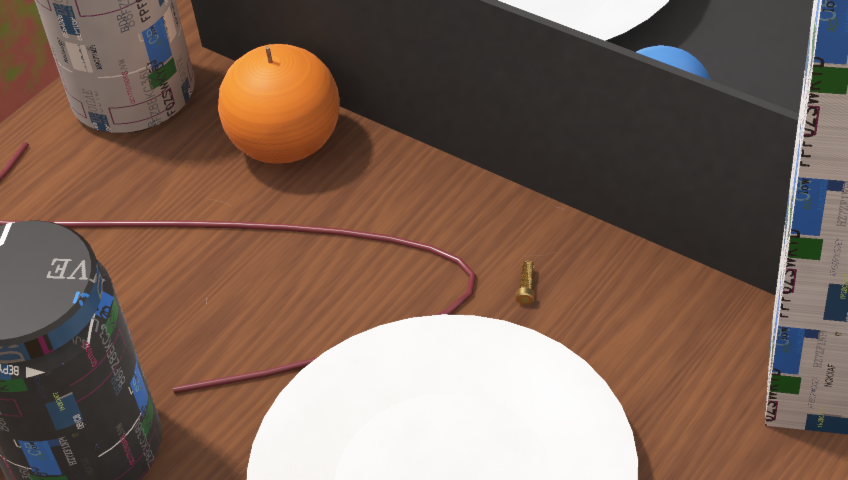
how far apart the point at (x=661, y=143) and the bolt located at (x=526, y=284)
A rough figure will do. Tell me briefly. About 10 cm, straight-line.
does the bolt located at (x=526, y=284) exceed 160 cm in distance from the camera No
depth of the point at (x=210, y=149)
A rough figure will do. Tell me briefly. About 89 cm.
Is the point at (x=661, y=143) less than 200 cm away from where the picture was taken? Yes
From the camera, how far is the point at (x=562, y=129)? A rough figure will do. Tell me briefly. Depth: 80 cm.
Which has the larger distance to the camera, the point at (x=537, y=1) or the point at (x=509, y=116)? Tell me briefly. That's the point at (x=537, y=1).
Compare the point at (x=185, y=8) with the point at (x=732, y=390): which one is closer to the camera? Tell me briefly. The point at (x=732, y=390), it seems.
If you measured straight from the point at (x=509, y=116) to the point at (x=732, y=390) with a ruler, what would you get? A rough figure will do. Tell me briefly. They're about 18 cm apart.
